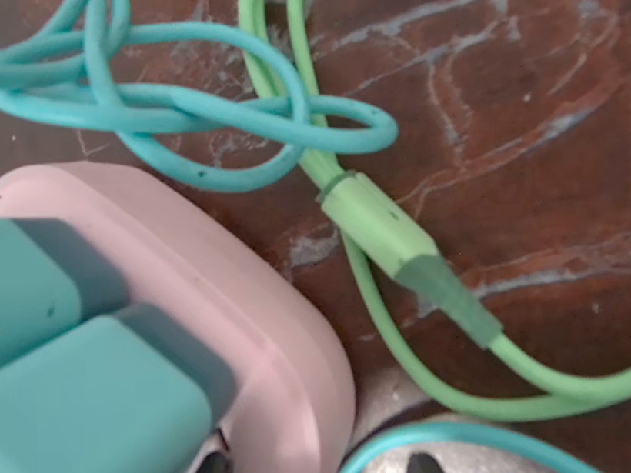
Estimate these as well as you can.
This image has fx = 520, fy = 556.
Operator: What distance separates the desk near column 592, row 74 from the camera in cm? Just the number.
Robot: 9.3
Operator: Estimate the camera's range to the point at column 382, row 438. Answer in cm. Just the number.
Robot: 12.2
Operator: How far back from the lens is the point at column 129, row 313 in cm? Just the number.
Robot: 9.2
